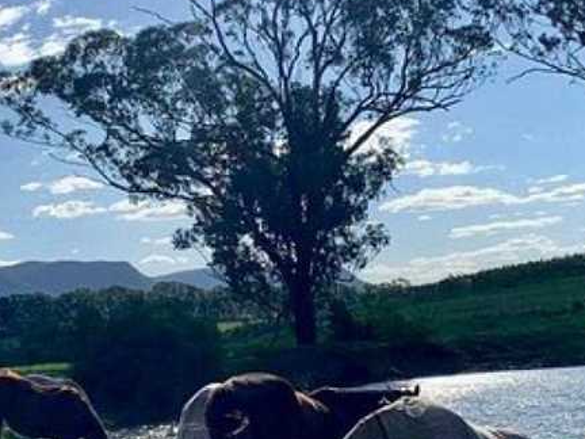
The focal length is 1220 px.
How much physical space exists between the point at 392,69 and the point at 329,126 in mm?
3685

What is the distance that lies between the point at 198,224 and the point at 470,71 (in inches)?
551

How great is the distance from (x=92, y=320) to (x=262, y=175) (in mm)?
9886

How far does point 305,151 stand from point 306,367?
32.7 ft

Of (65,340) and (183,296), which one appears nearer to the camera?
(65,340)

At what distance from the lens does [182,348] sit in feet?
150

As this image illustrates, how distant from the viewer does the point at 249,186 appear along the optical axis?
52.7 meters

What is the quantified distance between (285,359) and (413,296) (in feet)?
84.9

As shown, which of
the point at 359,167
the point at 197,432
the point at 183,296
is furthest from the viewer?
the point at 183,296

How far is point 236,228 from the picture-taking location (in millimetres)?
53647

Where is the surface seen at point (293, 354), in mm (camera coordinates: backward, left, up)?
(-49379, -29, -5485)

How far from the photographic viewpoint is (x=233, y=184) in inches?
2100

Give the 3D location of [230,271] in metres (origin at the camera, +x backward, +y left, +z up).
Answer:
(-55.05, 2.78, -2.36)

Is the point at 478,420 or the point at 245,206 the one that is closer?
the point at 478,420

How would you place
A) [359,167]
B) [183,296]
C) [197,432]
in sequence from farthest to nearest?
[183,296] → [359,167] → [197,432]

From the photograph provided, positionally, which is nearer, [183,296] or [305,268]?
[305,268]

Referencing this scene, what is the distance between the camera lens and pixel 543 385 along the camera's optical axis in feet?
126

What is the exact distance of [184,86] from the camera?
53.6 meters

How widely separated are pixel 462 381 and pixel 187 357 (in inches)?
407

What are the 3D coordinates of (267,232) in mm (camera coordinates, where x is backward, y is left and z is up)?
(-53515, 1098, -568)

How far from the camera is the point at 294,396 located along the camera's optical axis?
15.0 meters

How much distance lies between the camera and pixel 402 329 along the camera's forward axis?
5097 centimetres

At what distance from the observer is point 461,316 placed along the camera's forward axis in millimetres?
58723
